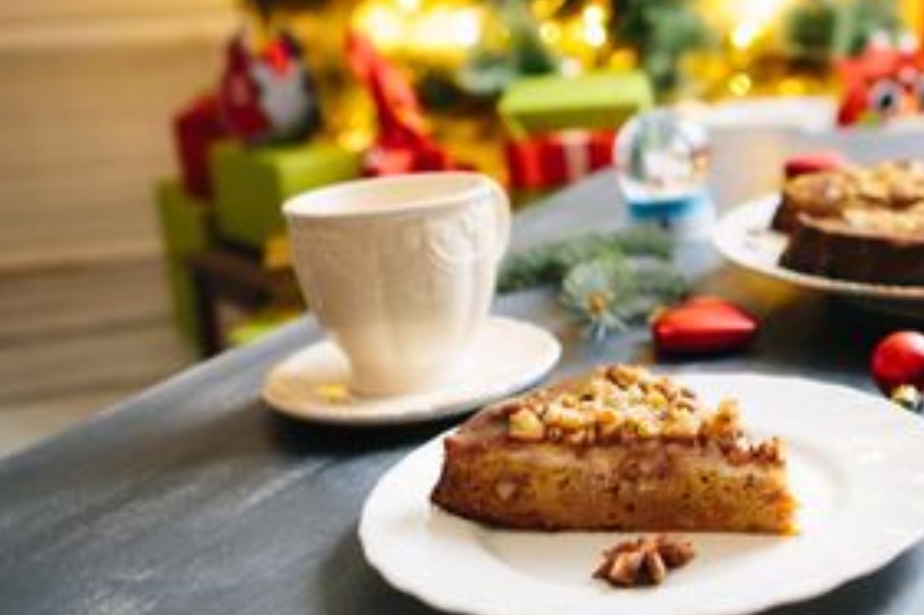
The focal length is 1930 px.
What's the distance from my viewpoint to the white saucer in cm? 82.3 centimeters
Length of the straight line joining the white saucer at (x=475, y=386) and the pine sprig at (x=580, y=251) in cm? 20.0 centimeters
How much farther from the viewer is the white ceramic cup at (x=399, y=271) than the white dessert plate at (x=728, y=573) in cm? 15.4 centimeters
Is the pine sprig at (x=580, y=251) less than 40 centimeters away from where the picture was taken? (Y/N) N
Next, the distance between the white ceramic cup at (x=399, y=271) and the white dessert plate at (x=728, y=573). I need it in cm. 23.0 centimeters
What's the camera depth reading for point (x=902, y=271) in cm? 89.4 centimeters
Quick one: depth of point (x=662, y=448) in cm? 69.8 centimeters
